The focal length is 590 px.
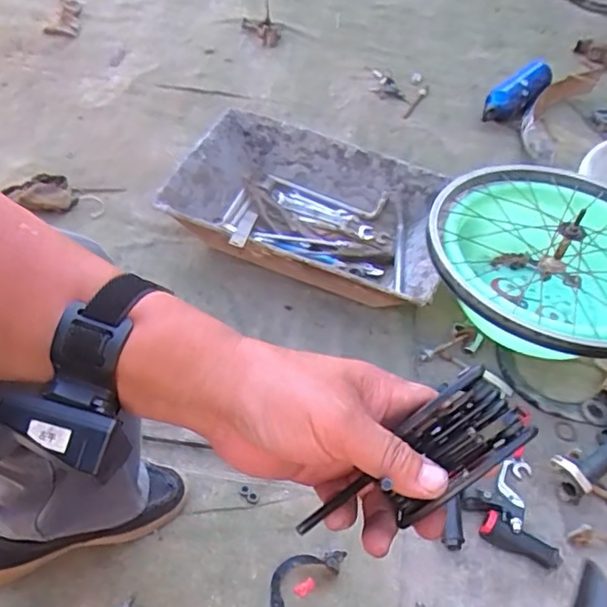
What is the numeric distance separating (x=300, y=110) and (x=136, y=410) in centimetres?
117.1

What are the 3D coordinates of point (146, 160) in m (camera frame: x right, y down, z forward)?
(-0.325, -0.292, 1.240)

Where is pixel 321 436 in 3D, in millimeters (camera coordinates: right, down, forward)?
(8, 64, 277)

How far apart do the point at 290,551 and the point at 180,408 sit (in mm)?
507

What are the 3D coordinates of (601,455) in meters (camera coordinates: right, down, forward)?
(0.423, 0.217, 0.838)

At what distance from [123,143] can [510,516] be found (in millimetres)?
998

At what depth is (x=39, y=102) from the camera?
1.257 meters

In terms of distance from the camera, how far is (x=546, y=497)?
827 mm

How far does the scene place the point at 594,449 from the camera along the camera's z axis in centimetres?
86.2

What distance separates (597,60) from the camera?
55.97 inches

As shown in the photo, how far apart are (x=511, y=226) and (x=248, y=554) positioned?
2.004 feet

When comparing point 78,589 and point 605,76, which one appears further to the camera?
point 605,76

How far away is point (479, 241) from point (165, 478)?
0.583 m

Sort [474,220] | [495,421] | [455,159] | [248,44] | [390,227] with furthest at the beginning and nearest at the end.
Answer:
[248,44] > [455,159] > [390,227] > [474,220] > [495,421]

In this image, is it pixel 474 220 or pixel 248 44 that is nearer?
pixel 474 220

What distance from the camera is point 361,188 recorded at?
1.145 metres

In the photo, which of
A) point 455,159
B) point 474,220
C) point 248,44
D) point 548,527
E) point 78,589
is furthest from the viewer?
point 248,44

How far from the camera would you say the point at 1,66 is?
52.72 inches

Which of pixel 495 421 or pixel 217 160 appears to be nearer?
pixel 495 421

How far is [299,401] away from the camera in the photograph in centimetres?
28.2

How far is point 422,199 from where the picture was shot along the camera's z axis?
1.136 meters

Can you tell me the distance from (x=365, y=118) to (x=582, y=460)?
0.862 meters

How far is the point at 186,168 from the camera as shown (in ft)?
3.490
